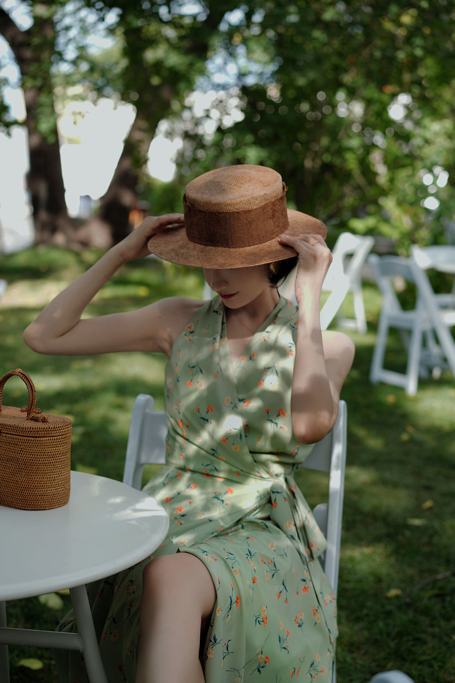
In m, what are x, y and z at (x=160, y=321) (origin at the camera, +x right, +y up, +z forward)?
(-0.21, 0.06, 2.06)

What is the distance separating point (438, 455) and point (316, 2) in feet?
13.4

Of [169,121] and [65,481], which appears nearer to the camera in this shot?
[65,481]

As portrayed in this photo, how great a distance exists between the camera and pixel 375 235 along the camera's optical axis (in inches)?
391

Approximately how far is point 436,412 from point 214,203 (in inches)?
160

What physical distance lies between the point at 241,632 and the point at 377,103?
681 centimetres

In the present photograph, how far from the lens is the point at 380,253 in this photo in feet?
41.3

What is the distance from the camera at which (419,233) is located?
8.32m

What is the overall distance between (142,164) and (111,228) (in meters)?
3.22

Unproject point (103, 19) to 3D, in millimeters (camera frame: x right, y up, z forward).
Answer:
(-1036, 2685, 5383)

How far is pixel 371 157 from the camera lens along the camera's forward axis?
8508 millimetres

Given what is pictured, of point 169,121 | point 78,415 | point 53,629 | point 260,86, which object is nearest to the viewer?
point 53,629

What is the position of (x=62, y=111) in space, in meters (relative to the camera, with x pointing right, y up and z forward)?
(-1.74, 2.43, 6.83)

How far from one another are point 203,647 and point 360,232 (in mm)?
7435

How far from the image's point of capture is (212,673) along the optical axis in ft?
4.37

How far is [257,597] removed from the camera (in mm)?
1467

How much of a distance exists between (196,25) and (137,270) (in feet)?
16.7

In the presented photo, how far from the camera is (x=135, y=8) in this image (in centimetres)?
510

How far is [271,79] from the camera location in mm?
5943

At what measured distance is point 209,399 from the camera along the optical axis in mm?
1856

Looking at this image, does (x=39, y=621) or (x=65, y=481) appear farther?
(x=39, y=621)

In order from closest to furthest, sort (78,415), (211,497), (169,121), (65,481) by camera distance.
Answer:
(65,481), (211,497), (78,415), (169,121)
